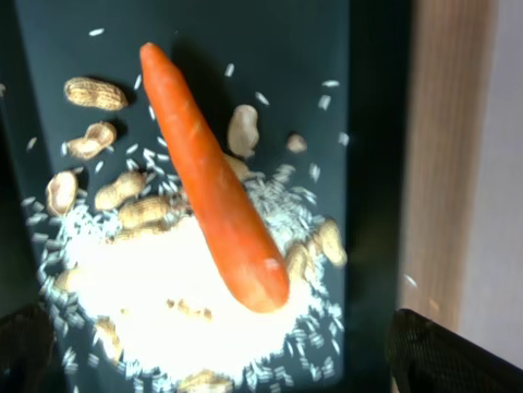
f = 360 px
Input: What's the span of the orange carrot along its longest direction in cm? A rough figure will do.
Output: 13 centimetres
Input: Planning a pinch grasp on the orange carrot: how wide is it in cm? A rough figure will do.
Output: 2 centimetres
